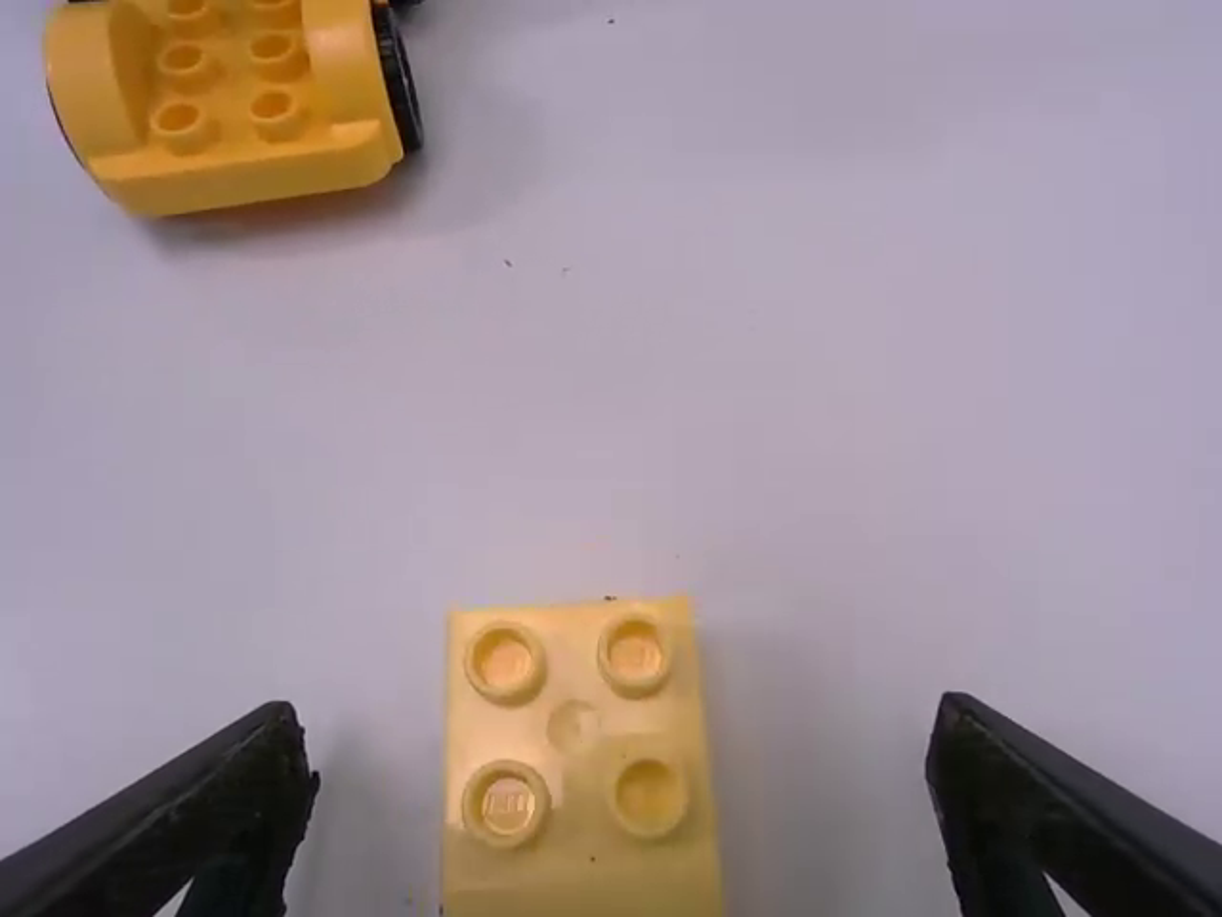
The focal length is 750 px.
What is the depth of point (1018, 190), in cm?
15.2
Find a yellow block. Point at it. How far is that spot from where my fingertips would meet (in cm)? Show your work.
Where the fingertips would meet: pixel (618, 741), depth ≈ 9.5 cm
Yellow block: pixel (579, 784), depth ≈ 8.5 cm
Ahead = object depth - fingertip depth = 8.5 - 9.5 = -1.0 cm
Right of the fingertips ≈ -0.5 cm
Down from the fingertips ≈ 0.1 cm
Straight-line distance = √(ahead² + right² + down²) = √((-1.0)² + (-0.5)² + 0.1²) = 1.1 cm
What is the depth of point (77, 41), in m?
0.12
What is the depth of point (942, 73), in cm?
16.7
